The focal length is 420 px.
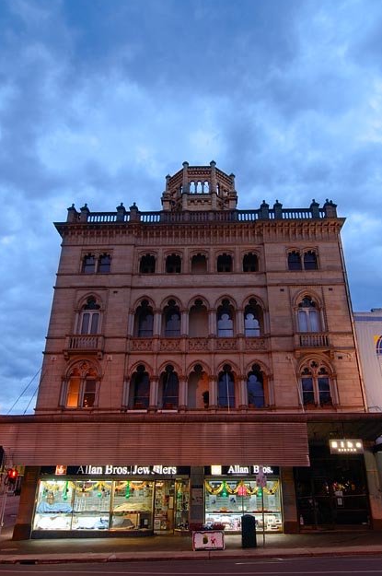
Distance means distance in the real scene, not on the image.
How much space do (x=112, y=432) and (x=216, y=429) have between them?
5.17 metres

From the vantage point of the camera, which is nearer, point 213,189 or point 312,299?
point 312,299

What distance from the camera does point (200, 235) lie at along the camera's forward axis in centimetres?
2950

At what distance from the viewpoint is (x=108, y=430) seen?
20.6 meters

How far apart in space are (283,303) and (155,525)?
14886 mm

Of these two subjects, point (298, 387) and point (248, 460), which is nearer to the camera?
point (248, 460)

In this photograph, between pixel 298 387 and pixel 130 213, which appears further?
pixel 130 213

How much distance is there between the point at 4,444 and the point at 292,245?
21.1 m

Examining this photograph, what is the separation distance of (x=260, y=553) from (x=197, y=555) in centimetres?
243

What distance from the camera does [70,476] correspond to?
73.7ft

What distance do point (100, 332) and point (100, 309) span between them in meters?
1.67

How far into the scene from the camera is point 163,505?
22.3 meters

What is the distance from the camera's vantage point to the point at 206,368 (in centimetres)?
2523

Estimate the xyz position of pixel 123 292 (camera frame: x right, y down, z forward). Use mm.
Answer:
(-4463, 307, 27668)

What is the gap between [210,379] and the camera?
2485 cm

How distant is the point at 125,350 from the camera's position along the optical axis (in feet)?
84.2

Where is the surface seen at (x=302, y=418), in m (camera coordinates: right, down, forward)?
(5.43, 6.37, 20.00)

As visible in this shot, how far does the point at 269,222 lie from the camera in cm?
2906

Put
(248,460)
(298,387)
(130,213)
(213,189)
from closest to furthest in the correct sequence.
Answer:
1. (248,460)
2. (298,387)
3. (130,213)
4. (213,189)

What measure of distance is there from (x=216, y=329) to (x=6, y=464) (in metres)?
13.9

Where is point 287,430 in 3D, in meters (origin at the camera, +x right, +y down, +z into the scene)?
(4.74, 7.00, 20.15)

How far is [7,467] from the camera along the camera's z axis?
67.6ft

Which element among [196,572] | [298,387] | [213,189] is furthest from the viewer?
[213,189]
